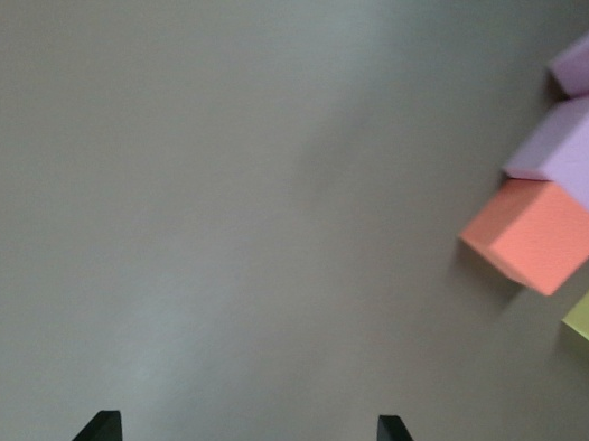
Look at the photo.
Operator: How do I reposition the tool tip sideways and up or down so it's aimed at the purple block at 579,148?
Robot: Right by 8.4 inches, up by 5.3 inches
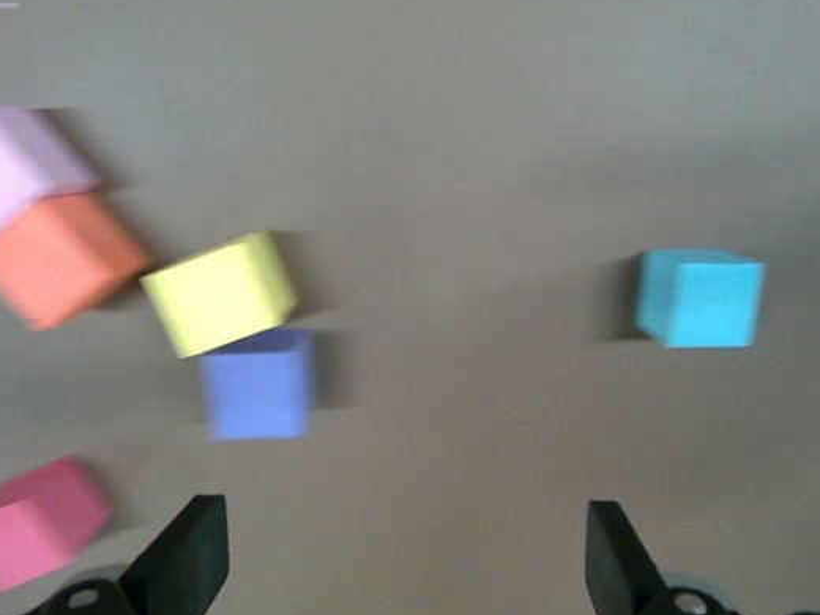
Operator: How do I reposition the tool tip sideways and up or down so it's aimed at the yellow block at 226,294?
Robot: Left by 5.2 inches, up by 1.8 inches
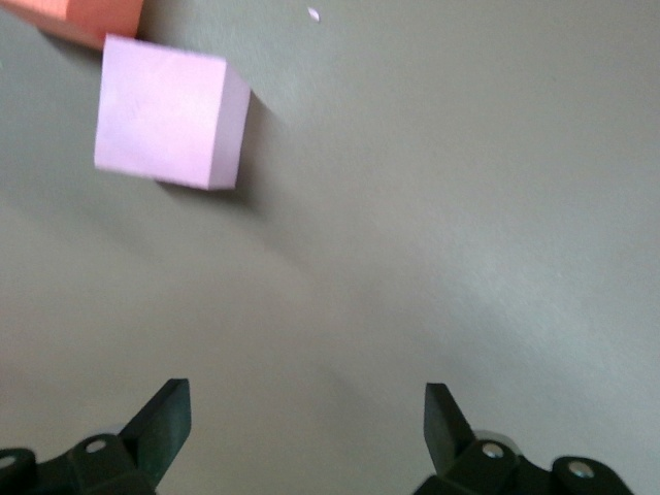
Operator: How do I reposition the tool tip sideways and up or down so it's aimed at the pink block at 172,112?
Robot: Left by 2.8 inches, up by 5.1 inches
